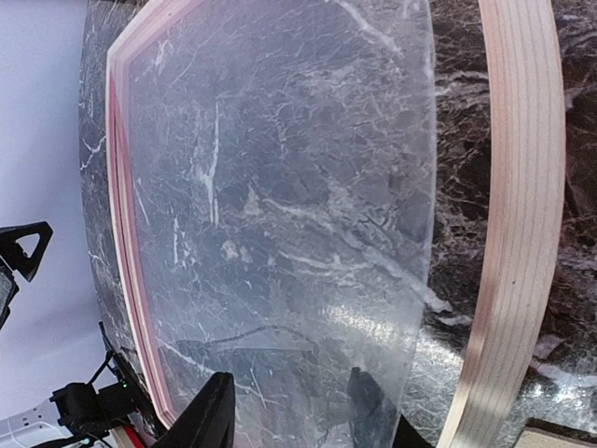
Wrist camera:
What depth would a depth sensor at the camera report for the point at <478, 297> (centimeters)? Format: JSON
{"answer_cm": 8.8}
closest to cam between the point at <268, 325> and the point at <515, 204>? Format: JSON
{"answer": "point at <515, 204>"}
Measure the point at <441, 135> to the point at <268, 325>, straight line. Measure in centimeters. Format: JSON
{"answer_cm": 12.6}
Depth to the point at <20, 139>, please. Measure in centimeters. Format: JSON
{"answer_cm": 43.6}
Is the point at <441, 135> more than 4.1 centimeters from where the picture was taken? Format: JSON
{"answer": true}
